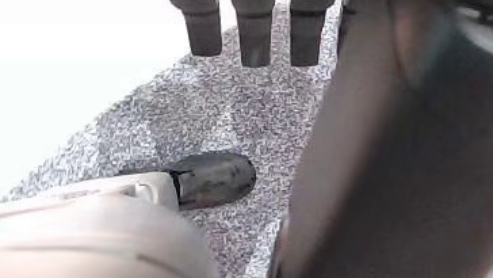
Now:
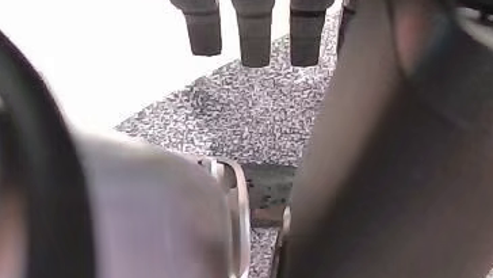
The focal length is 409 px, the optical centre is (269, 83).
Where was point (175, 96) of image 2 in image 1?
[118, 107]
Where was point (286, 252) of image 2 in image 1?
on the gripper
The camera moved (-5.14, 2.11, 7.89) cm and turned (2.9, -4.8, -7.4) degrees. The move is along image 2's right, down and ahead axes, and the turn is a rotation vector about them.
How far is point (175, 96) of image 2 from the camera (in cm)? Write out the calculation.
In image 1: (118, 107)
Lens distortion: small
Without the rotation = (118, 107) rotated by (-2.9, 4.8, 7.4) degrees = (152, 110)
Disparity in x = 152 − 175 = -23 px
Pixels from centre = 152 − 269 = -117 px
Depth = (focal length × move right − pixels from centre × move ahead) ÷ disparity = (409 × (-5.14) − (-117) × 7.89) ÷ (-23) = (-2102.26 − (-923.13)) ÷ (-23) = -1179.13 ÷ (-23) = 51.3 cm
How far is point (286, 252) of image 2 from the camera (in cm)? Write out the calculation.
In image 1: it moves with the camera, so can't triangulate
Estimated depth ≈ 9.9 cm
